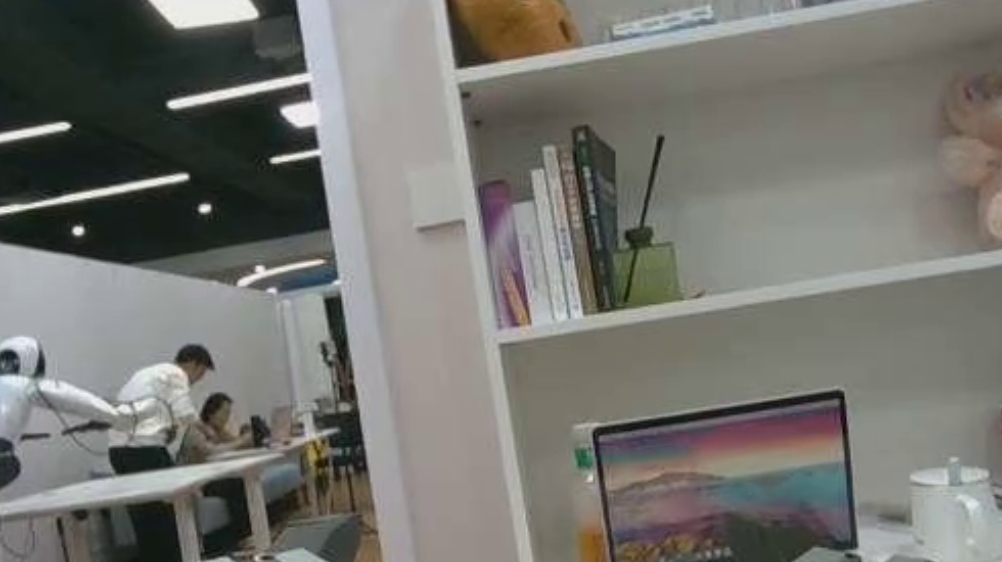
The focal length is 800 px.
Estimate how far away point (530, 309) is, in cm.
110.3
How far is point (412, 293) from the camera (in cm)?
131.2
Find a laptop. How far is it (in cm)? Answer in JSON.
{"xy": [720, 493], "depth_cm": 95.0}
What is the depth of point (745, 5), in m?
1.209
